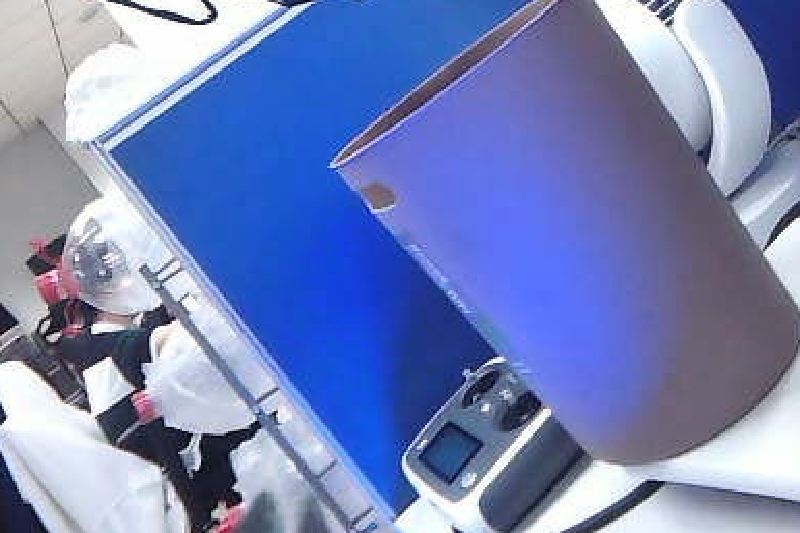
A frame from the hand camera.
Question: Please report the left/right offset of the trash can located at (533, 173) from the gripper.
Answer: 8.9 cm to the right

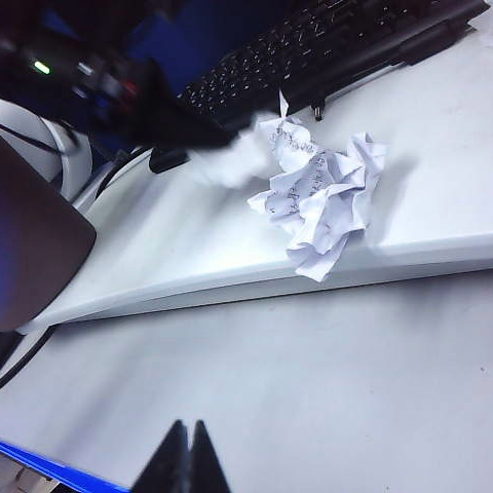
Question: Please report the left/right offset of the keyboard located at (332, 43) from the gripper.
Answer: 8.8 cm to the right

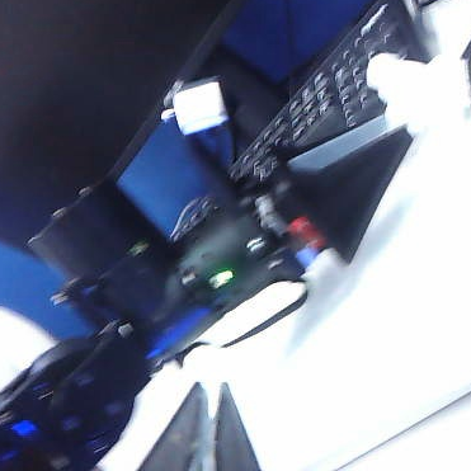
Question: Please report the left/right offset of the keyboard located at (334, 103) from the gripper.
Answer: 6.2 cm to the right

